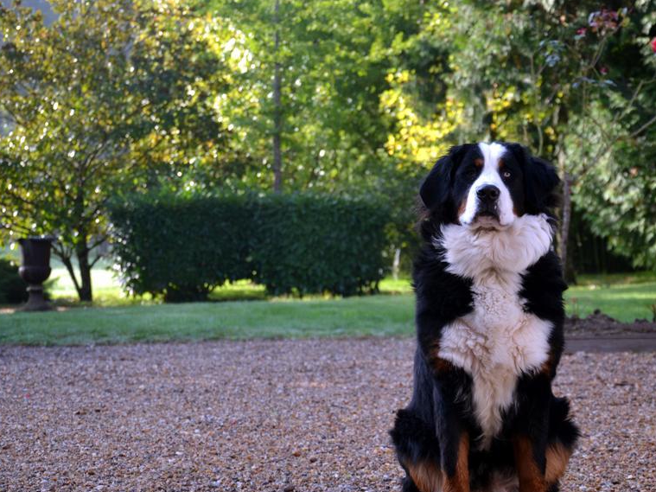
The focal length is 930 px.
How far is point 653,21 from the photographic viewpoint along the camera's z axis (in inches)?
643

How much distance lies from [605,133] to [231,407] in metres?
10.2

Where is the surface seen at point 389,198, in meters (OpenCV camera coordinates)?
(1.19, -0.92, 18.03)

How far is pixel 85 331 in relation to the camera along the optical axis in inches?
418

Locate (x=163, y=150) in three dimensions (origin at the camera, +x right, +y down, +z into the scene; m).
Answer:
(-3.21, -1.86, 18.24)

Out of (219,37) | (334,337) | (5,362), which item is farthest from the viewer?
(219,37)

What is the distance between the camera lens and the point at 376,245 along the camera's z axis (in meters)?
16.3

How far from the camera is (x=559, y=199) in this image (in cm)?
392

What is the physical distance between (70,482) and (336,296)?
460 inches

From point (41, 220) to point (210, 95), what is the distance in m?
4.24

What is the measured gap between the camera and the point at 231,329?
1084cm

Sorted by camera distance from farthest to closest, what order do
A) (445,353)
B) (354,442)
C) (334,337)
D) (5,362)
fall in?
1. (334,337)
2. (5,362)
3. (354,442)
4. (445,353)

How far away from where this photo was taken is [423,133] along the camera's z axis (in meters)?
20.6

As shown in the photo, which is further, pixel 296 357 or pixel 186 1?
pixel 186 1

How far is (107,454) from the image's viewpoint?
5.16m

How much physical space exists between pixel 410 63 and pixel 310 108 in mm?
2560

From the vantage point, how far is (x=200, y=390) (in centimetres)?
711

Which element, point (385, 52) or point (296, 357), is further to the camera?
point (385, 52)

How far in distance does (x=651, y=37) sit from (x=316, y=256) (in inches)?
292

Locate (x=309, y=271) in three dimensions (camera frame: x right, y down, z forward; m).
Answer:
(-0.31, 0.43, 15.97)

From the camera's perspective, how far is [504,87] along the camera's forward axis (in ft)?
61.4

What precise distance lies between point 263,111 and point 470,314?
54.0 feet

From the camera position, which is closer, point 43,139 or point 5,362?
point 5,362
